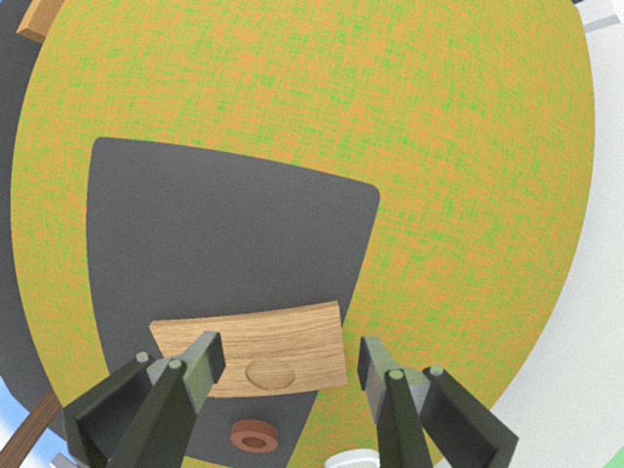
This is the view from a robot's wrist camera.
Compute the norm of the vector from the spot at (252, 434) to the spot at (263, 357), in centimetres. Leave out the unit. 12.7
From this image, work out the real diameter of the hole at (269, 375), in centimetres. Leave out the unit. 4.9
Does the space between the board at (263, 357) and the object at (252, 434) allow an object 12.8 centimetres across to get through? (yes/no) no
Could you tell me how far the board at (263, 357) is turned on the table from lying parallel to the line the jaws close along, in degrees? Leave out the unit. 9
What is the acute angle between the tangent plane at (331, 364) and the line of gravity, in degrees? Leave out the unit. 90
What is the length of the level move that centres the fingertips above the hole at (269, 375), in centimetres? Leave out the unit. 11.0
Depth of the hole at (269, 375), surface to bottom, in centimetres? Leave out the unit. 0.5
